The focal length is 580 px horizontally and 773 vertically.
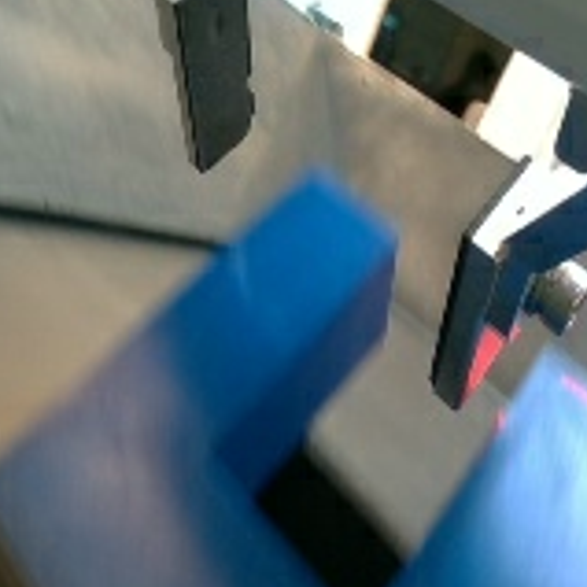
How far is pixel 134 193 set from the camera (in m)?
0.353

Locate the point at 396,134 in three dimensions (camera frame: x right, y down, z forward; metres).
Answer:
(0.106, -0.121, 0.603)

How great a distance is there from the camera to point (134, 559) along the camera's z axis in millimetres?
101

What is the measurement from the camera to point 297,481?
14.8cm

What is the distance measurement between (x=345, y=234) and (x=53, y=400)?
0.114 metres

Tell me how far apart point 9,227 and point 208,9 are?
6.99 inches

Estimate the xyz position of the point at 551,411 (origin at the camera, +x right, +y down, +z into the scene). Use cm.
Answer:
(5.4, 1.8, 11.8)

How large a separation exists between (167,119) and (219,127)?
0.248m

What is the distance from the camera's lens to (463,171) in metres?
0.568

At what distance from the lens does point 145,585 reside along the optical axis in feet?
0.321

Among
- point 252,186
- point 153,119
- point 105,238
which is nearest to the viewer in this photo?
point 105,238

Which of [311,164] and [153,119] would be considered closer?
[153,119]

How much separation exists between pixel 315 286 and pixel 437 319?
0.452 m

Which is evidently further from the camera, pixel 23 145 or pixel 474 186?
pixel 474 186

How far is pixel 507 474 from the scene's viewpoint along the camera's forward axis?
0.362 feet

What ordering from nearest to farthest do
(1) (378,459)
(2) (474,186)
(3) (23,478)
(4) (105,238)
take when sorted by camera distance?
1. (3) (23,478)
2. (1) (378,459)
3. (4) (105,238)
4. (2) (474,186)

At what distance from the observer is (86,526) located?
0.104 metres

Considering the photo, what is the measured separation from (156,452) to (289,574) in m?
0.032

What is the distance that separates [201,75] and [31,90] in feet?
0.639

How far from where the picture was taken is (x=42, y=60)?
31.7 centimetres

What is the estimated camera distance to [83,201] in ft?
1.044

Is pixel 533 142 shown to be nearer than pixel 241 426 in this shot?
No

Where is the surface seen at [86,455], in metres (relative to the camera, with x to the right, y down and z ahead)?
(-0.041, 0.024, 0.112)
